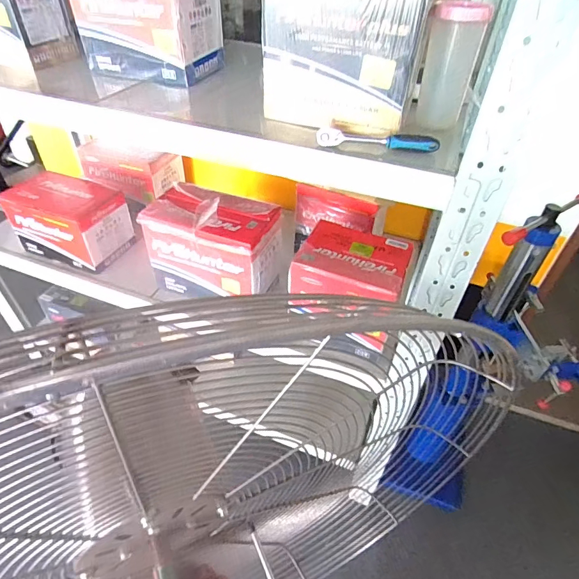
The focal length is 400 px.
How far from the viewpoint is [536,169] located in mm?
1156

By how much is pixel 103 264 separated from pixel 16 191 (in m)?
0.296

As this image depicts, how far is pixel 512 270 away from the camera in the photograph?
934 millimetres

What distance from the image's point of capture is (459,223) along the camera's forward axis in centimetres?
62.0

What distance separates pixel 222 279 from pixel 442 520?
1.147 meters

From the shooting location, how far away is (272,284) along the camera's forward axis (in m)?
1.126

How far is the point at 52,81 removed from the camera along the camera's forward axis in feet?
3.063

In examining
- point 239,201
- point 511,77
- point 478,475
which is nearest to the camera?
point 511,77

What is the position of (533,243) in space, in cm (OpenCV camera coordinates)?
(51.9, -9.7, 85.2)

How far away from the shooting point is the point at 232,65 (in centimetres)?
106.6

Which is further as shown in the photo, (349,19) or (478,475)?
(478,475)

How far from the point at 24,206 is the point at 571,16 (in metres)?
1.225

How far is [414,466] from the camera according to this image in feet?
1.819

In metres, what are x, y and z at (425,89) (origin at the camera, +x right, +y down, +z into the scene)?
(0.241, -0.352, 0.707)

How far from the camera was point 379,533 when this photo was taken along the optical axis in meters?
0.601

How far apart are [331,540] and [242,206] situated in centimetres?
72.8

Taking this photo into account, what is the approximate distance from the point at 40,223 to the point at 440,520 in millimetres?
1587

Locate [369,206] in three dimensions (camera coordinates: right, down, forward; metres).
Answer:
(0.210, -0.216, 1.049)

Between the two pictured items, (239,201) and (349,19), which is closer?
(349,19)

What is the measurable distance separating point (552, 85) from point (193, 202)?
1041 mm

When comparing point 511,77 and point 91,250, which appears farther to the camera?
point 91,250

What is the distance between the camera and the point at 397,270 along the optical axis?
33.22 inches

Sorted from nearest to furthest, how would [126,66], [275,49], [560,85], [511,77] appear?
[511,77]
[275,49]
[126,66]
[560,85]
